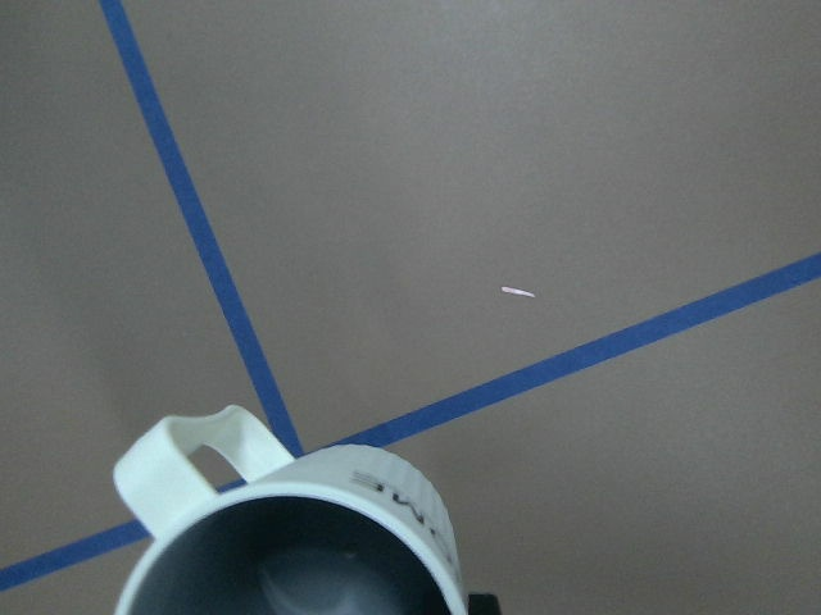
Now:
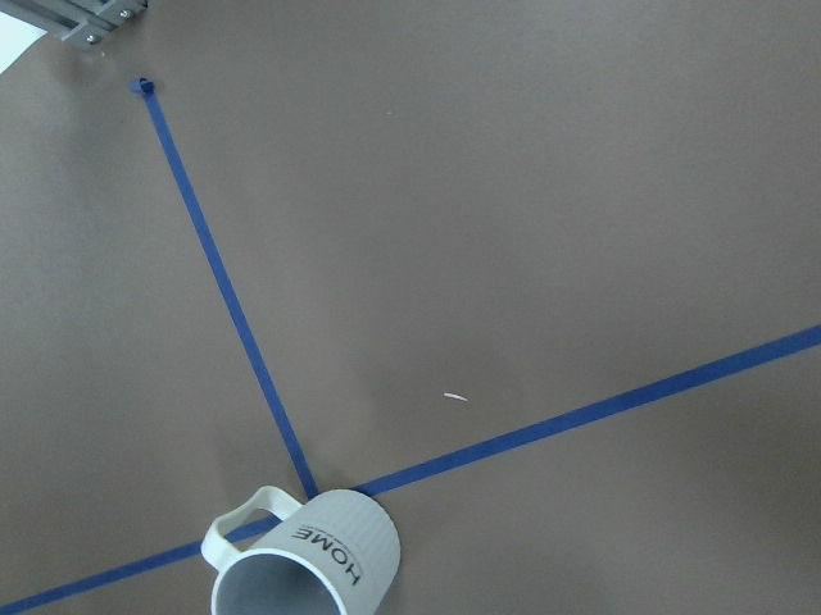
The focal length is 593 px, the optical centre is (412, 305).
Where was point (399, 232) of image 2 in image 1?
[445, 54]
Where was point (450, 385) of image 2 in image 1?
[511, 275]
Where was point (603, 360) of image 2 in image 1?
[731, 232]
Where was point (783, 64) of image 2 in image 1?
out of view
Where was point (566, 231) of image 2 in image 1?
[682, 56]
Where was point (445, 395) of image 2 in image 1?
[504, 290]
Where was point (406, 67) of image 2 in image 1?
out of view
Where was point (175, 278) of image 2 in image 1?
[76, 121]
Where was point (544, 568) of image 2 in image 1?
[645, 533]
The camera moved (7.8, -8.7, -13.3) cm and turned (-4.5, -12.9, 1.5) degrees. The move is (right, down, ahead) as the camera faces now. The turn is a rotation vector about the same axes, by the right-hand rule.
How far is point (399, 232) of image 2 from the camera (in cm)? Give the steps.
Match in image 1: (445, 54)
Lens distortion: small
Without the rotation = (445, 54) rotated by (4.5, 12.9, -1.5) degrees = (579, -17)
Disparity in y = -17 - 232 = -249 px
Pixels from centre = -17 - 305 = -322 px
Depth = (focal length * move down - pixels from centre * move ahead) / disparity = (593 * (-8.7) - (-322) * (-13.3)) / (-249) = (-5159.1 - 4282.6) / (-249) = -9441.7 / (-249) = 37.9 cm
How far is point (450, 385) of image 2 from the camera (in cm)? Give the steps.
Match in image 1: (511, 275)
Lens distortion: small
Without the rotation = (511, 275) rotated by (4.5, 12.9, -1.5) degrees = (656, 220)
Disparity in x = 656 - 450 = 206 px
Pixels from centre = 656 - 412 = 244 px
Depth = (focal length * move right - pixels from centre * move ahead) / disparity = (593 * 7.8 - 244 * (-13.3)) / 206 = (4625.4 - (-3245.2)) / 206 = 7870.6 / 206 = 38.2 cm
